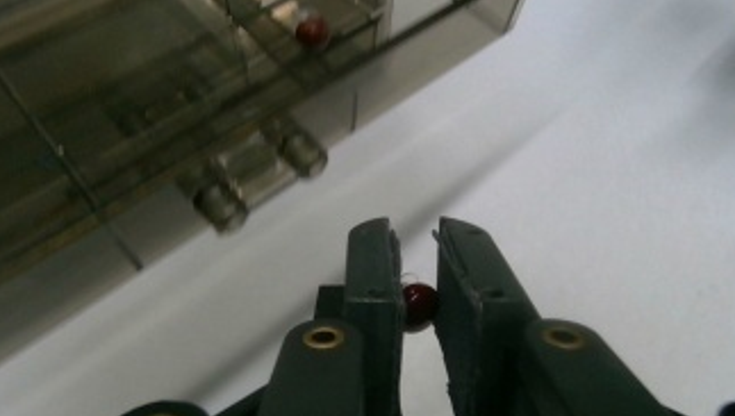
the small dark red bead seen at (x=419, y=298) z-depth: 9.2 centimeters
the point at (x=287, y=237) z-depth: 20.9 centimeters
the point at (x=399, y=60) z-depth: 14.0 centimeters
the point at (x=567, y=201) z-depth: 22.9 centimeters
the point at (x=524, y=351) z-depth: 6.9 centimeters
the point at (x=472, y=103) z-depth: 25.7 centimeters
